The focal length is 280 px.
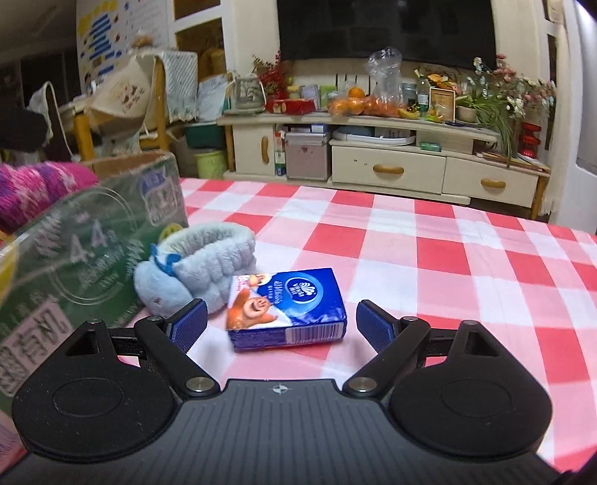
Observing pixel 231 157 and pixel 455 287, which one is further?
pixel 231 157

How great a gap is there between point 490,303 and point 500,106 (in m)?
1.30

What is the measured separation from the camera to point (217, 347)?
16.4cm

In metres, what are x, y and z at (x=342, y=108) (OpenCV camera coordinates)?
(0.244, -0.547, 1.070)

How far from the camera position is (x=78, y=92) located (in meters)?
2.00

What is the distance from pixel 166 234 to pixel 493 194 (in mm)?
1326

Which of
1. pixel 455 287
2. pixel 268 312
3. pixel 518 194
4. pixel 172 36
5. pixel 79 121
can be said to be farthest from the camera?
pixel 172 36

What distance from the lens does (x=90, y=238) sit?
137 millimetres

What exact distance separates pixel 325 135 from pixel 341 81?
39.8cm

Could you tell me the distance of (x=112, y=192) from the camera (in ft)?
0.49

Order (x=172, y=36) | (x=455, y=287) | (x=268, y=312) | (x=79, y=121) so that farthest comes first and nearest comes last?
(x=172, y=36), (x=79, y=121), (x=455, y=287), (x=268, y=312)

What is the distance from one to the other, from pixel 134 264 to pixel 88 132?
152.5cm

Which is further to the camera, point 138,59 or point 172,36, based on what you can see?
point 172,36

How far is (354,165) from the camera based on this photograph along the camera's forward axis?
118.6 centimetres

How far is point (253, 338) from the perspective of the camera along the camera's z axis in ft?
0.50

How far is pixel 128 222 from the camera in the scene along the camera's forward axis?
167 mm

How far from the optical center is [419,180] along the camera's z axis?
1108 millimetres

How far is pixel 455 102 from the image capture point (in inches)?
38.78

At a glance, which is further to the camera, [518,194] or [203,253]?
[518,194]

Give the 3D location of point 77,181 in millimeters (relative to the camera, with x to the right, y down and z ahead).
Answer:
(-155, -42, 163)

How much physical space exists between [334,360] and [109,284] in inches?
5.94

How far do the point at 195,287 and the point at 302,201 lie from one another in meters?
0.21

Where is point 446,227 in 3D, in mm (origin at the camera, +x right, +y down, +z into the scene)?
(178, -11, 269)
